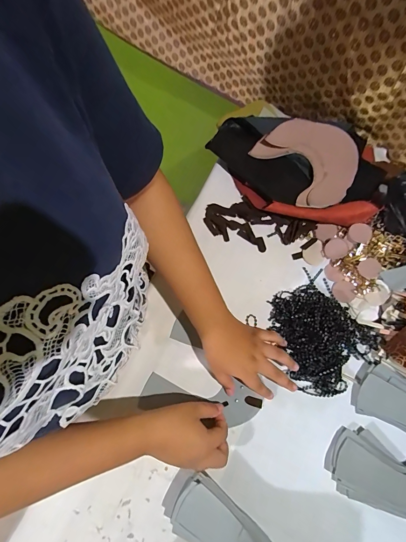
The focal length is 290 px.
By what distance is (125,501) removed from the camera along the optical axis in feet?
1.253

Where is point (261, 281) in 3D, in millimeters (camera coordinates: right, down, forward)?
(95, 17, 475)

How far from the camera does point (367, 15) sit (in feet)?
1.366

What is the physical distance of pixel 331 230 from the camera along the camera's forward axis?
49.7 centimetres

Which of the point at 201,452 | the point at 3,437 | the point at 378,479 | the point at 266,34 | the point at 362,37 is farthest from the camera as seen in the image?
the point at 266,34

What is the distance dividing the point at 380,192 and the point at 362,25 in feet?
0.840

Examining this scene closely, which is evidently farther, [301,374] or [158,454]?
[301,374]

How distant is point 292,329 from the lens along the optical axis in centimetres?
44.0

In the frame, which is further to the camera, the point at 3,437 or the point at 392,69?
the point at 392,69

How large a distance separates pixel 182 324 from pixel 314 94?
493mm

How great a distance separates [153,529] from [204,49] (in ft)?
2.828

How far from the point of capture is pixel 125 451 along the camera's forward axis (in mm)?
327

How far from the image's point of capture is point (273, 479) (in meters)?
0.397

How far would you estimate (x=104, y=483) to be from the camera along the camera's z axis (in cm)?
38.6

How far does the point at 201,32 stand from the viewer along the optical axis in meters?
0.586

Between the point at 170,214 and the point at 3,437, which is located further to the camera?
the point at 170,214

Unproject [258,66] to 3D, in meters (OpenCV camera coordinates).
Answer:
(0.109, -0.402, 0.574)

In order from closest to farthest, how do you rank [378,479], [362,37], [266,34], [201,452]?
[201,452]
[378,479]
[362,37]
[266,34]

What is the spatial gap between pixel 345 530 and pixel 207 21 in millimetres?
849

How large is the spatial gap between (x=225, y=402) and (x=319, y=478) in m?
0.161

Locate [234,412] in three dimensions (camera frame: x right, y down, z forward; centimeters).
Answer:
(4.5, 20.3, 41.9)

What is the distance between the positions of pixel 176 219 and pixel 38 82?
22.0 cm

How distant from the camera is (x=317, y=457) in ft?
1.343
